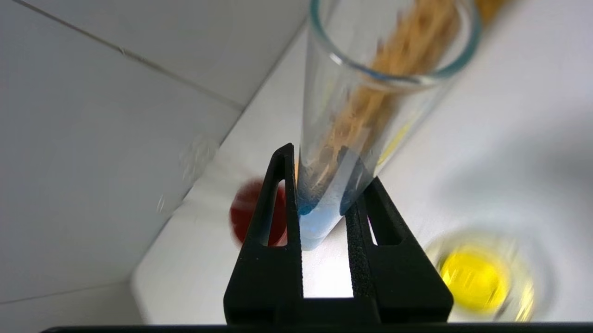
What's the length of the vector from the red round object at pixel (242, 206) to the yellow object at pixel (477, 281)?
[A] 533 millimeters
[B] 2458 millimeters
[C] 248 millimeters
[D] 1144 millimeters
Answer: [C]
